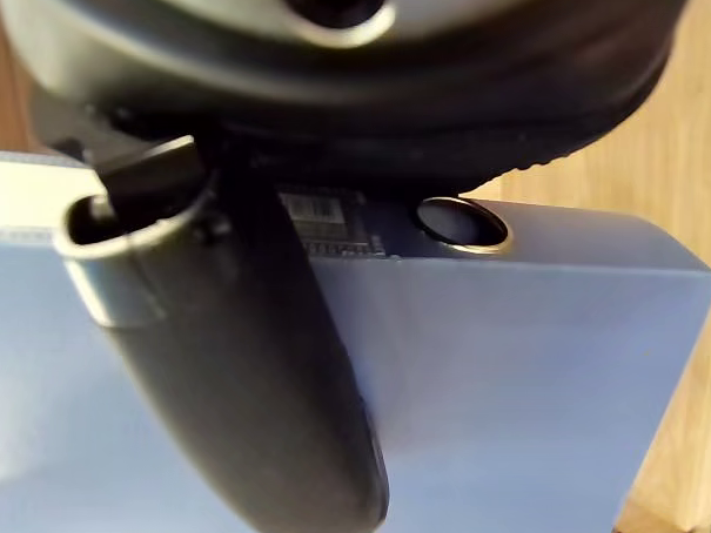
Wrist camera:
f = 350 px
Q: Is the point at (478, 478) or is the point at (409, 256) the farther one from the camera? Use a full sentence.
A: Of the point at (478, 478) and the point at (409, 256), the more distant from the viewpoint is the point at (478, 478).
Q: Is the point at (109, 180) or is the point at (368, 323) the farther one from the camera? Use a full sentence.
A: Of the point at (109, 180) and the point at (368, 323), the more distant from the viewpoint is the point at (368, 323).
Q: Is the point at (422, 389) or is the point at (289, 75) the farther one from the camera? Use a full sentence.
A: Of the point at (422, 389) and the point at (289, 75), the more distant from the viewpoint is the point at (422, 389).
Q: From the camera, how far is the point at (402, 460)? No need to be exact. Use a full sentence.
A: The distance between the lens and the point at (402, 460) is 10 centimeters.
Q: What is the Euclidean distance between the point at (409, 256) and the point at (422, 389)? No need to be exact. Use a full sentence.
A: The real-world distance between the point at (409, 256) and the point at (422, 389) is approximately 4 centimeters.
Q: I'm wondering how far the point at (402, 460) is from the point at (368, 323). No need to be exact. Reply in plain English.
A: Straight-line distance, the point at (368, 323) to the point at (402, 460): 5 centimeters.
